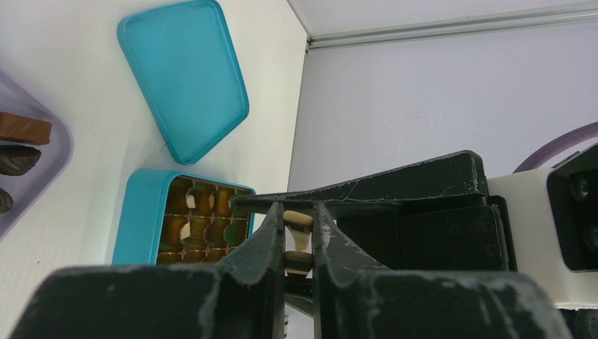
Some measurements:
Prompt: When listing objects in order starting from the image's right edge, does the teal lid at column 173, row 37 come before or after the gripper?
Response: after

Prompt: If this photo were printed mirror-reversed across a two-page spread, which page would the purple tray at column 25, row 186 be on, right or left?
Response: right

